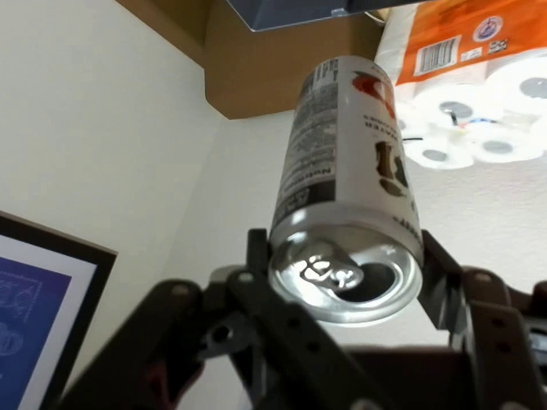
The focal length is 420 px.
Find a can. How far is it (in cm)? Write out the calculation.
Location: (341, 143)
Opposite edges: (278, 192), (410, 190)
Apparent size = √((410 - 278)² + (192 - 190)²) = 132 px
Actual size ≈ 5.2 cm
Distance from the camera = focal length × actual size / apparent size = 420 × 5.2 / 132 = 16.5 cm
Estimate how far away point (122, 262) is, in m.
1.259
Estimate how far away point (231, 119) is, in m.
1.398
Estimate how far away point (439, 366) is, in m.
0.091
